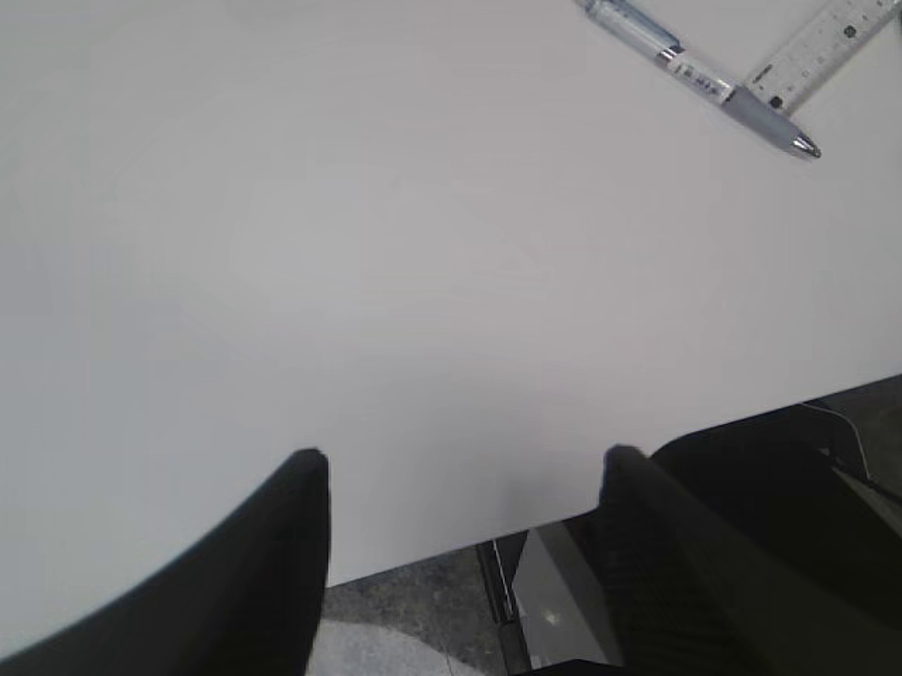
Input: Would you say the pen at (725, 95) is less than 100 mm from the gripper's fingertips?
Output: No.
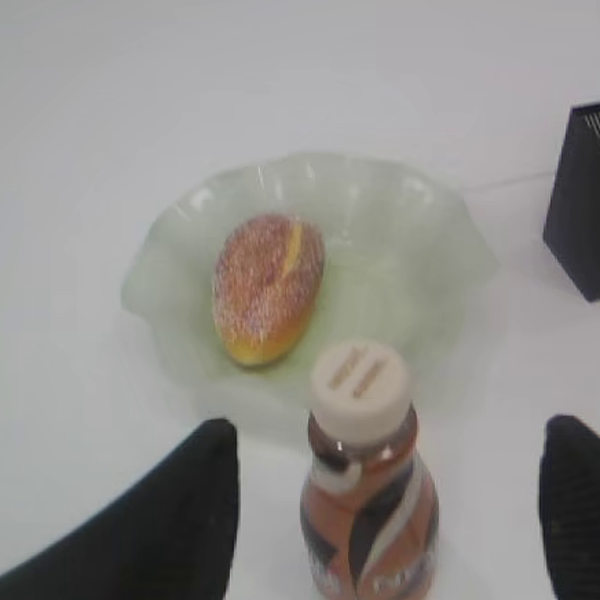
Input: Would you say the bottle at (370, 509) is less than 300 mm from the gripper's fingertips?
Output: Yes.
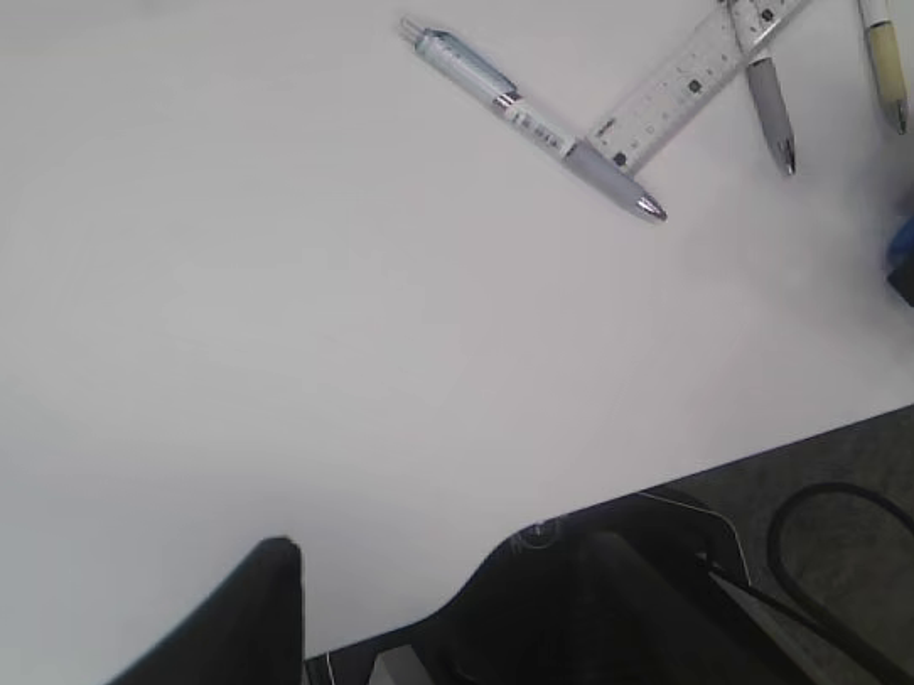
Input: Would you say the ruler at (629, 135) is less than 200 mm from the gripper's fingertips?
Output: No.
